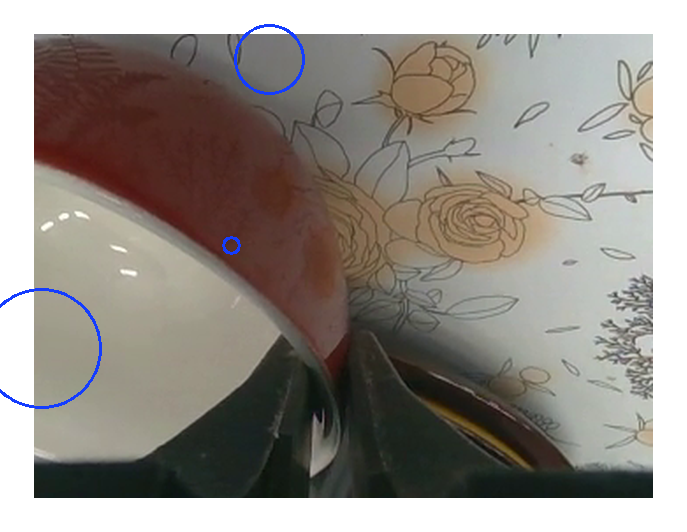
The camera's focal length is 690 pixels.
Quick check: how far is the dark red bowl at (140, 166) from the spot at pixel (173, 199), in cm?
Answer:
0.7 centimetres.
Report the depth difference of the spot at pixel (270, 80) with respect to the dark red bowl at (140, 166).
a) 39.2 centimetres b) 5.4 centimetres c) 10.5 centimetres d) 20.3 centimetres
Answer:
b
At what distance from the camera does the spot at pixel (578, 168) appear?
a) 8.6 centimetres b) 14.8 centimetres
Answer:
b
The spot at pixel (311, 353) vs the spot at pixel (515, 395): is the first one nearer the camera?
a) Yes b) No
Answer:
a
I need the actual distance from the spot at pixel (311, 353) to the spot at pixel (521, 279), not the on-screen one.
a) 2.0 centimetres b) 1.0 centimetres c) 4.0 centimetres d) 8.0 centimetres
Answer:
d
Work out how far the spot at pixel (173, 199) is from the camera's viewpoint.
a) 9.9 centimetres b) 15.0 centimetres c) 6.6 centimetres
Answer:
a
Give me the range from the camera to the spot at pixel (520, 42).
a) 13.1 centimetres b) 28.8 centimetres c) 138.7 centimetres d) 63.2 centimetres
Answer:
a
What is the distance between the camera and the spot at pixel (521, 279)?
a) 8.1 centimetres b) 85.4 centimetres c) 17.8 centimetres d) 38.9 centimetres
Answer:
c
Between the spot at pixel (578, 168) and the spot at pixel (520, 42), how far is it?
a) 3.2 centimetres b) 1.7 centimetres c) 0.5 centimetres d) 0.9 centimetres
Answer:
a
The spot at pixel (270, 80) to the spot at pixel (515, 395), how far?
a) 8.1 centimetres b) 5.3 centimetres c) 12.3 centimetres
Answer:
c
